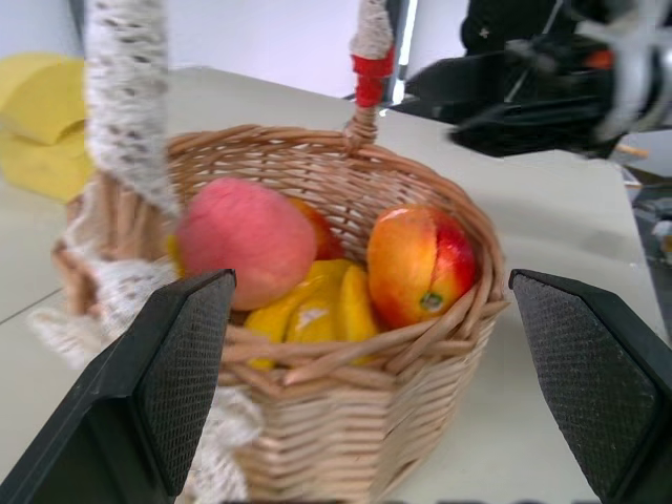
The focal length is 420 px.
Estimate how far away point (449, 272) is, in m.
0.178
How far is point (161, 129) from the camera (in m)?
0.102
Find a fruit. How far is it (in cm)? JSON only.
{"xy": [421, 259], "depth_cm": 18.3}
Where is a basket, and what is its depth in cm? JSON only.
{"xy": [349, 429], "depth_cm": 14.2}
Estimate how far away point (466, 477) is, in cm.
19.6
